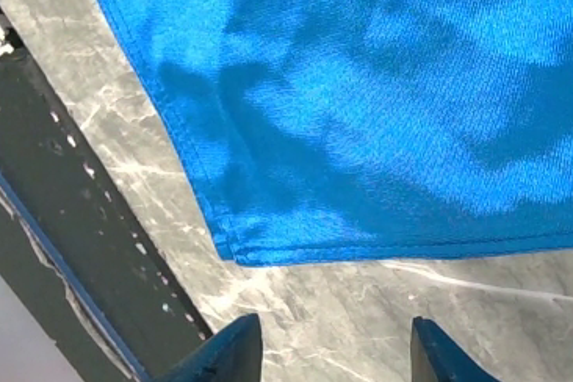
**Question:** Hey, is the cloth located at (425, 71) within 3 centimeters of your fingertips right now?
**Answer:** no

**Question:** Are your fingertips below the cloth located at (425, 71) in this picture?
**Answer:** yes

